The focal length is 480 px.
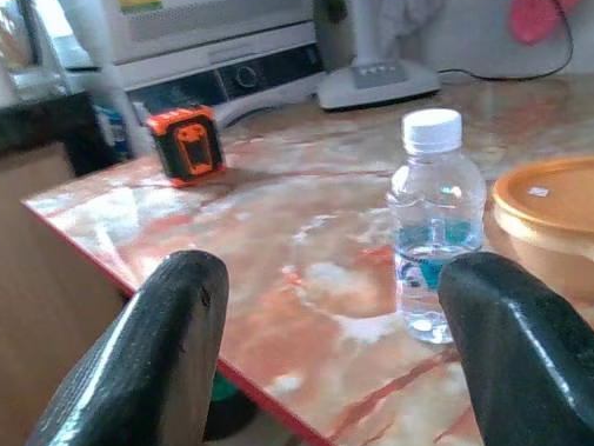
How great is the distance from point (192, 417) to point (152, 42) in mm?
1051

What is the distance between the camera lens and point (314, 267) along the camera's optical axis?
15.52 inches

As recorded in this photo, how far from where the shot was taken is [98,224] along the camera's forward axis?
57.8cm

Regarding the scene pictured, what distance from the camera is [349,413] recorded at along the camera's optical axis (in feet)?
0.817

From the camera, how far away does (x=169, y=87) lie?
1.047m

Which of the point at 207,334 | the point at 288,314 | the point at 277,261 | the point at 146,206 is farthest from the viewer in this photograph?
the point at 146,206

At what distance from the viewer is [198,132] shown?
640mm

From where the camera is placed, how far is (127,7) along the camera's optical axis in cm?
95.6

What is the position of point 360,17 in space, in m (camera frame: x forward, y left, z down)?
(0.948, -0.123, -0.398)

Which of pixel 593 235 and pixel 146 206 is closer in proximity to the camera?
pixel 593 235

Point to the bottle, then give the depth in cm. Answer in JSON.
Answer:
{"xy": [436, 217], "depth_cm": 25.5}

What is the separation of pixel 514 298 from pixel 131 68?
1048 millimetres

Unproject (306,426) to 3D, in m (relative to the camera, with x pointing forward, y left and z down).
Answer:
(0.250, -0.005, 0.108)

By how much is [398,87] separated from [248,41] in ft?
1.451

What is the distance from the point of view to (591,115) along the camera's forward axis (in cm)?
62.8

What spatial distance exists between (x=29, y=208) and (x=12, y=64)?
489 mm

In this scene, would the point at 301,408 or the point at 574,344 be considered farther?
the point at 301,408

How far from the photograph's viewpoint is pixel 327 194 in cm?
53.5
